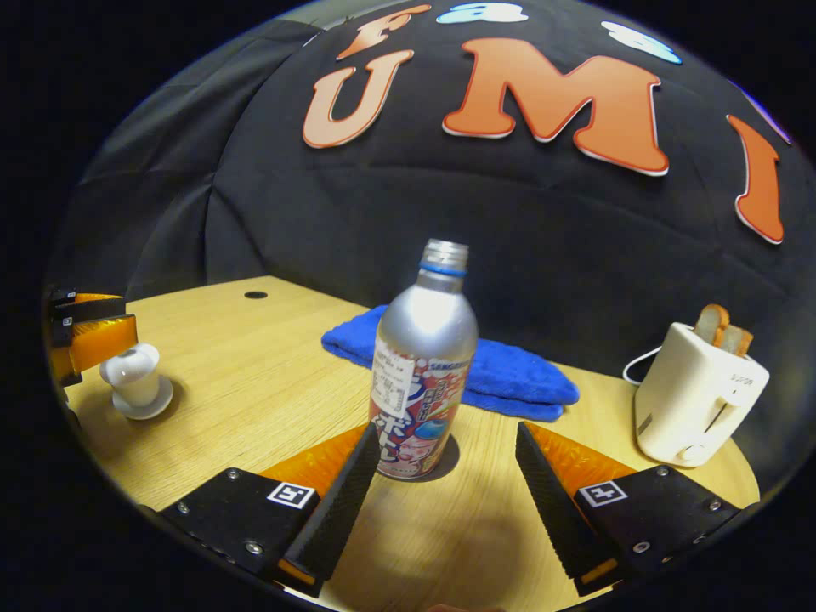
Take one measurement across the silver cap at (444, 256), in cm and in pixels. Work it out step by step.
Physical size ≈ 2.2 cm
Opposite edges: (423, 253), (467, 261)
Apparent size = √((467 - 423)² + (261 - 253)²) = 45 px
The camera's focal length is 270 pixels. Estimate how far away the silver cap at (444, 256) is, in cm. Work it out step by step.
Depth = focal length · physical size / apparent size = 270 · 2.2 / 45 = 13.2 cm
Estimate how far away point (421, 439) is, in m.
0.152
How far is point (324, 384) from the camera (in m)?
0.264
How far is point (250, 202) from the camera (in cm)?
49.5
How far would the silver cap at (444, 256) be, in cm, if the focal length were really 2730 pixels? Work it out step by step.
Depth = focal length · physical size / apparent size = 2730 · 2.2 / 45 = 133.5 cm
